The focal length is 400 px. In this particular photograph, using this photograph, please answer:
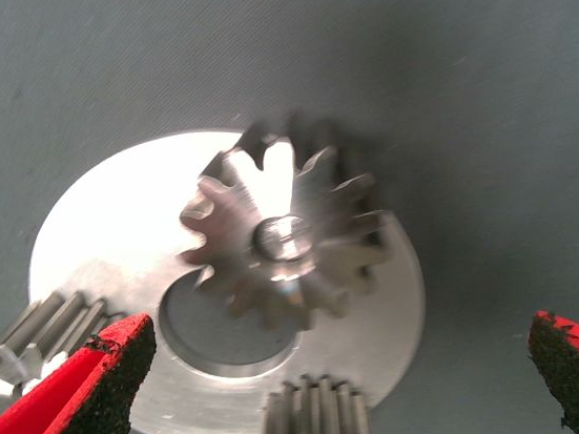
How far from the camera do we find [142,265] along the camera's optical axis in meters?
0.13

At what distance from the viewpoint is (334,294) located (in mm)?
109

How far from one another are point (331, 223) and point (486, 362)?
104 millimetres

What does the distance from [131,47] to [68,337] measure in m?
0.09

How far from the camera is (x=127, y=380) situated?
84mm

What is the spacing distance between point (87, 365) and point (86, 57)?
83mm

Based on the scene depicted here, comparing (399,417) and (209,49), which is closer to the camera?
(209,49)

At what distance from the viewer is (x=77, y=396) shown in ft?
0.23

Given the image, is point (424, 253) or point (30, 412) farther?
point (424, 253)

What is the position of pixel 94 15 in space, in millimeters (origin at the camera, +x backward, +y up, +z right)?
(-110, 54, -52)

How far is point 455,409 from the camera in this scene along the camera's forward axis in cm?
16.8

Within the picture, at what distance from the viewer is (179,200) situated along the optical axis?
12.3 centimetres

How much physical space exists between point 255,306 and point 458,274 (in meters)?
0.07

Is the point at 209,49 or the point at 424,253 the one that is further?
the point at 424,253

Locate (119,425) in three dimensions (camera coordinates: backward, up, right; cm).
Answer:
(-8.0, -4.1, -3.3)

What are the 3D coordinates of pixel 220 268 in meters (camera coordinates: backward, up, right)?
(-0.107, -0.013, -0.018)

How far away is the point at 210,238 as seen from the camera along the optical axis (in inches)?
4.12

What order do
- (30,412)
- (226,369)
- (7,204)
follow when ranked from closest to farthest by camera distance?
(30,412) → (7,204) → (226,369)

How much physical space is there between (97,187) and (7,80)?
3.7cm

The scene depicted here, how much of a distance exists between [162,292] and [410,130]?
9.4cm

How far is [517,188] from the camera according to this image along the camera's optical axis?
12.8cm

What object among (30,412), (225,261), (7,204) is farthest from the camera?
(7,204)

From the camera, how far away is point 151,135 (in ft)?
0.40
